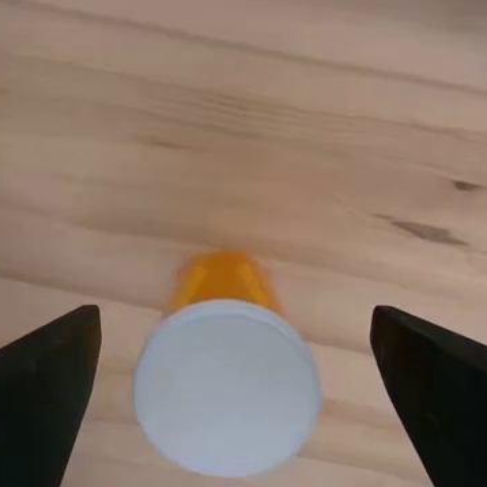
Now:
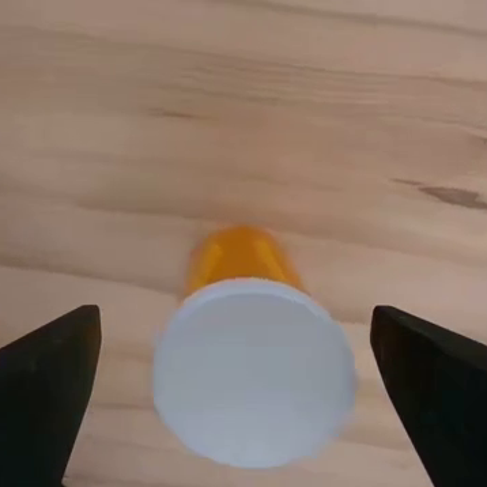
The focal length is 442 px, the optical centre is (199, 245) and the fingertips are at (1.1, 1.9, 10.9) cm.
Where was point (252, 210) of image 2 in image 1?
[235, 235]
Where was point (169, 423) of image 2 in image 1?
[148, 432]
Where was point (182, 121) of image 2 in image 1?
[173, 151]
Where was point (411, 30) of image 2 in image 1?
[390, 81]
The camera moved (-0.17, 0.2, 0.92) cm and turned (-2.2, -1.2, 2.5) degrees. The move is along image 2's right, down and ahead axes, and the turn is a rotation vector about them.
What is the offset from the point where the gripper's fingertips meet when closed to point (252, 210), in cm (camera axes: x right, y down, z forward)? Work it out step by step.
Match in image 1: (235, 235)
Lens distortion: small
Without the rotation = (235, 235) rotated by (2.2, 1.2, -2.5) degrees = (244, 216)
Parallax in x = 244 − 252 = -8 px, too small to triangulate
Depth by eye ≈ 15.2 cm
Right of the camera = (x − centre x) × depth / focal length = (252 − 199) × 15.2 / 442 = 1.8 cm
Down from the camera = (y − centre y) × depth / focal length = (210 − 245) × 15.2 / 442 = -1.2 cm
From the fingertips = (right, down, depth) − fingertips = (1.8, -1.2, 15.2) − (1.1, 1.9, 10.9) = (0.7, -3.1, 4.3) cm
Between the fingers? no
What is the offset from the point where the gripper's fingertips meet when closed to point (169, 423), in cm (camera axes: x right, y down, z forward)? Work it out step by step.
Match in image 1: (148, 432)
Lens distortion: small
Without the rotation = (148, 432) rotated by (2.2, 1.2, -2.5) degrees = (166, 414)
Parallax in y = 414 − 423 = -9 px, too small to triangulate
Depth by eye ≈ 9.7 cm
Right of the camera = (x − centre x) × depth / focal length = (169 − 199) × 9.7 / 442 = -0.7 cm
Down from the camera = (y − centre y) × depth / focal length = (423 − 245) × 9.7 / 442 = 3.9 cm
From the fingertips = (right, down, depth) − fingertips = (-0.7, 3.9, 9.7) − (1.1, 1.9, 10.9) = (-1.8, 2.0, -1.2) cm
Between the fingers? maybe
